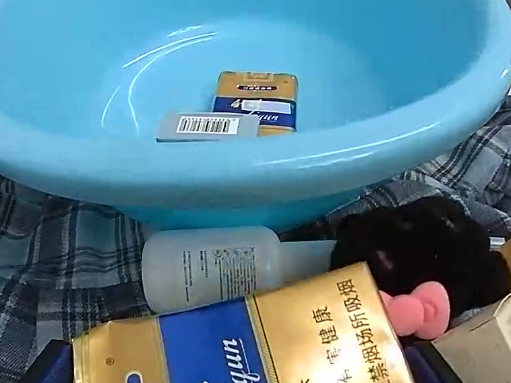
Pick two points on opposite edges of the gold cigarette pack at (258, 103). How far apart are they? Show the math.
Actual size ≈ 5.2 cm
Opposite edges: (214, 102), (296, 105)
Apparent size = sqrt((296 - 214)^2 + (105 - 102)^2) = 82 px
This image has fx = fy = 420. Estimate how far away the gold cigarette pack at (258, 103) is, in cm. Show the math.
Distance from the camera = focal length * actual size / apparent size = 420 * 5.2 / 82 = 26.6 cm
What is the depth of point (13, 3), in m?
0.199
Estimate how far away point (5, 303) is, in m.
0.179
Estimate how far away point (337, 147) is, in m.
0.106
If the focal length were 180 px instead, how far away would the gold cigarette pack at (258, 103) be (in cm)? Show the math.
Distance from the camera = focal length * actual size / apparent size = 180 * 5.2 / 82 = 11.4 cm
